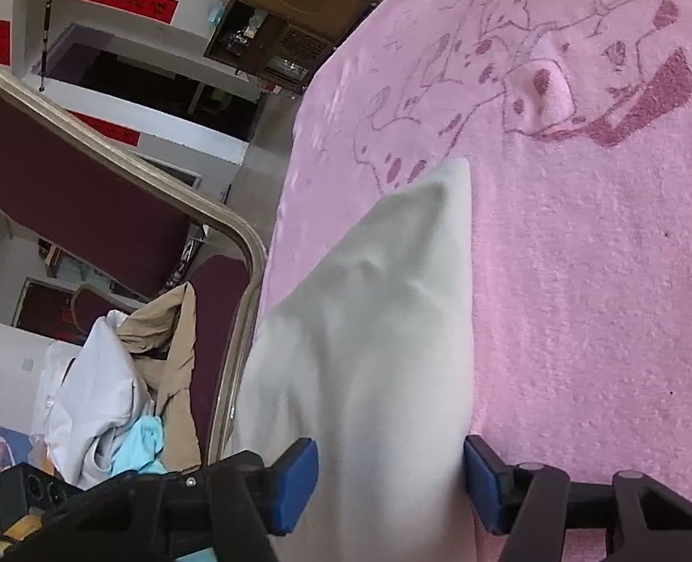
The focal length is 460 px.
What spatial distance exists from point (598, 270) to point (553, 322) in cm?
2.4

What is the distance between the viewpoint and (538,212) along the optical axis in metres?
0.16

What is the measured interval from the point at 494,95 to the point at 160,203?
418 mm

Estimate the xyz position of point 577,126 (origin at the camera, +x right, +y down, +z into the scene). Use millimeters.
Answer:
(88, -64, 155)

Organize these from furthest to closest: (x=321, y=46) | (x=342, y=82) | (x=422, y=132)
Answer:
(x=321, y=46) → (x=342, y=82) → (x=422, y=132)

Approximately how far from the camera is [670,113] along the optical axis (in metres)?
0.12

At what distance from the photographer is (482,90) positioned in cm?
22.0

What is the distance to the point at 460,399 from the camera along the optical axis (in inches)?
5.68

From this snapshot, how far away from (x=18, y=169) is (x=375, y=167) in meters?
0.56

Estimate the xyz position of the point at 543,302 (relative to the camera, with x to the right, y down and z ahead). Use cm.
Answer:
(6.8, 0.6, 14.6)

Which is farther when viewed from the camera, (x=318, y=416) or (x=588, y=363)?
(x=318, y=416)

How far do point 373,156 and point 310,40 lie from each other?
6.934 ft

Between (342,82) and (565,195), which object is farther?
(342,82)

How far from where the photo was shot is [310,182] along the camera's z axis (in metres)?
0.42

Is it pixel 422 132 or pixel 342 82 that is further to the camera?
pixel 342 82

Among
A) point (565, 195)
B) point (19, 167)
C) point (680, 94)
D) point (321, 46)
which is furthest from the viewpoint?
point (321, 46)

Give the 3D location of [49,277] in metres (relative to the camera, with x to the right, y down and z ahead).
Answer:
(-3.644, -0.163, 4.744)

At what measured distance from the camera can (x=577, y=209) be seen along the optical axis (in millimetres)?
145

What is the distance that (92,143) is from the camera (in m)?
0.45

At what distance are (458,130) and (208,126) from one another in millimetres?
4013

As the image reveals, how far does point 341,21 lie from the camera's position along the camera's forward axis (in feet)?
6.44

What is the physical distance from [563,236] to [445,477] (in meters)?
0.09

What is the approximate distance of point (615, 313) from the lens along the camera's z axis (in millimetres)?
119
